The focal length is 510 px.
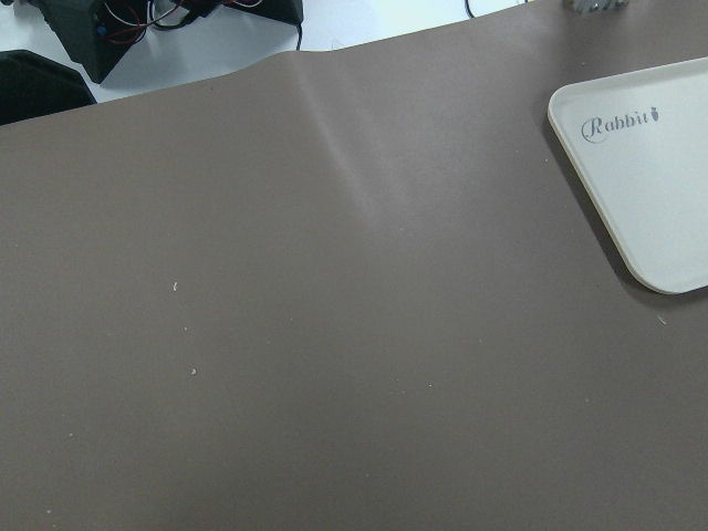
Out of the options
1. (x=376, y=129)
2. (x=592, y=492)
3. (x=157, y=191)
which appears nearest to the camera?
(x=592, y=492)

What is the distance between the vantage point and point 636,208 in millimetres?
457

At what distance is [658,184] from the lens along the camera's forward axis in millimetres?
468

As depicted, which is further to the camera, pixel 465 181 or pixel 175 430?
pixel 465 181

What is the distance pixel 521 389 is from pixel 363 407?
0.12 m

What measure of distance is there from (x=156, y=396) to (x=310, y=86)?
0.31 metres

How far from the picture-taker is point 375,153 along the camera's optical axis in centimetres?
46.9

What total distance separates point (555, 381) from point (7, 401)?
40.5 cm

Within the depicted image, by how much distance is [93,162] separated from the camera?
1.485 feet

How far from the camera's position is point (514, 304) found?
41.6 cm

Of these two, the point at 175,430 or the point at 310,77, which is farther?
the point at 310,77

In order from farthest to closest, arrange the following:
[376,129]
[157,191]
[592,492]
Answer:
[376,129] > [157,191] > [592,492]

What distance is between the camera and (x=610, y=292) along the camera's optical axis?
425 mm

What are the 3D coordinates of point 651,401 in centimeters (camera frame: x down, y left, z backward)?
(10.1, -22.5, -39.0)

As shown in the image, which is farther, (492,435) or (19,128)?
(19,128)

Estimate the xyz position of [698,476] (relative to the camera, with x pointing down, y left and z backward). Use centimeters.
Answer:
(15.0, -24.9, -37.0)

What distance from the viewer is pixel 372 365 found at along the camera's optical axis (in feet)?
1.28

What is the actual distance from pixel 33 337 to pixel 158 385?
0.344 ft

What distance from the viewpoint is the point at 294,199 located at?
0.45 metres

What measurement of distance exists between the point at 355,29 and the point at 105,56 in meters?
0.31

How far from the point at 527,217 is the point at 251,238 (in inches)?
9.38

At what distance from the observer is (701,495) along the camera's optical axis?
364 mm

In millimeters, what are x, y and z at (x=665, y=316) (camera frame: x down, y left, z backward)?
(39, -253, -418)
